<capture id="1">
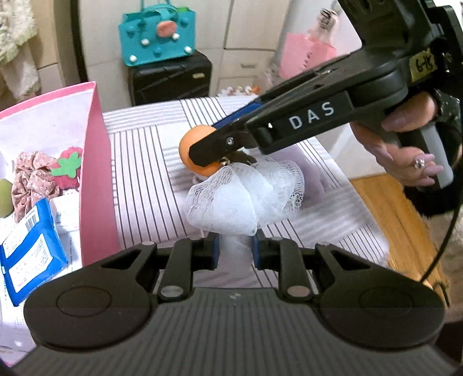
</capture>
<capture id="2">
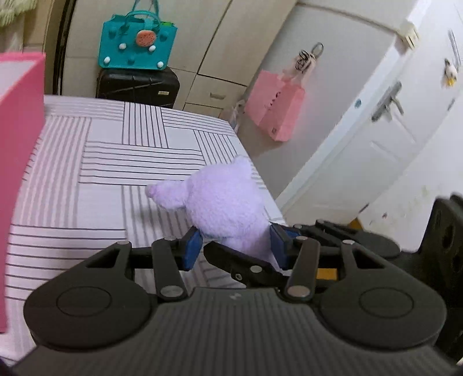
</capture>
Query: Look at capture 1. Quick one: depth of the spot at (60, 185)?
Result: 20.3 cm
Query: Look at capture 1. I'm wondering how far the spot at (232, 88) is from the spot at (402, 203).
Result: 143.5 cm
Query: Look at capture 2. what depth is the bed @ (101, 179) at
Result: 21.8 cm
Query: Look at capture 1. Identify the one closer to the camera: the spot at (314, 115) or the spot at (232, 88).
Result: The spot at (314, 115)
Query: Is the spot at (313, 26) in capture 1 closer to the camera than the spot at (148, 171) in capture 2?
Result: No
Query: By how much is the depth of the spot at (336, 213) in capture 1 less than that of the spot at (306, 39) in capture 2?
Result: 57.8 cm
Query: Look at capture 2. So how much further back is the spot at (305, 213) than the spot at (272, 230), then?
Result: 105.7 cm
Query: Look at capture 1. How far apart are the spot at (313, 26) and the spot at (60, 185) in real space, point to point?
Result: 112.4 cm
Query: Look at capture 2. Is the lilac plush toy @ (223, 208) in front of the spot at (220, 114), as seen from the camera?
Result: Yes
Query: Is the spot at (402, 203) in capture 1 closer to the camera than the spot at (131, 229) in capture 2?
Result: No
